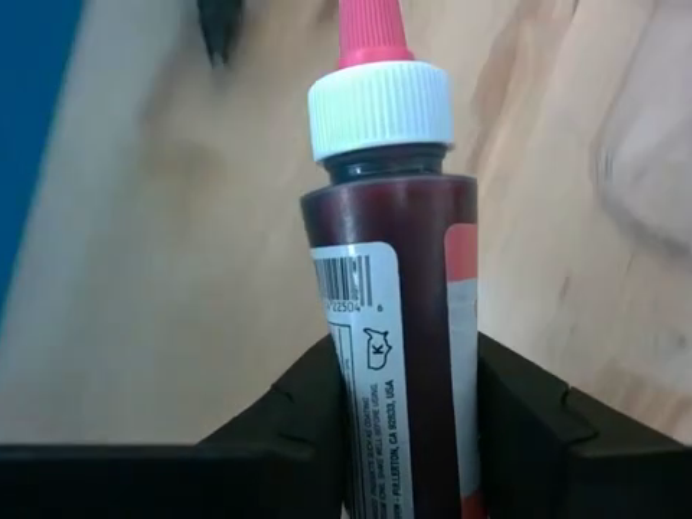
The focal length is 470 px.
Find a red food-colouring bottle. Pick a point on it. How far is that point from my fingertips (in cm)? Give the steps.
Where the fingertips would meet: pixel (409, 345), depth ≈ 11.0 cm
Red food-colouring bottle: pixel (392, 218), depth ≈ 7.4 cm
Forward = object depth − fingertip depth = 7.4 − 11.0 = -3.6 cm
Right of the fingertips ≈ -0.6 cm
Down from the fingertips ≈ -2.6 cm
Total distance = √(forward² + right² + down²) = √((-3.6)² + (-0.6)² + (-2.6)²) = 4.5 cm
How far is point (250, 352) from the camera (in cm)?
15.0
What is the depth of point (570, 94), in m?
0.164
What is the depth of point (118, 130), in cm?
16.3
